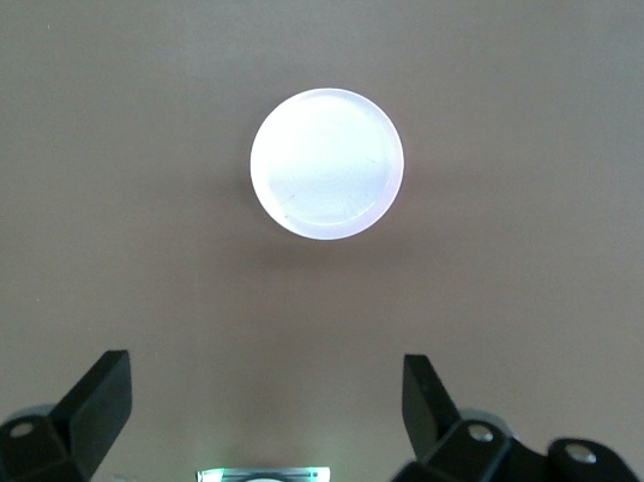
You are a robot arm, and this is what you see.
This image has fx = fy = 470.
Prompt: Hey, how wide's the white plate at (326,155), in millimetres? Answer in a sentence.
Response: The real width of the white plate at (326,155) is roughly 184mm.

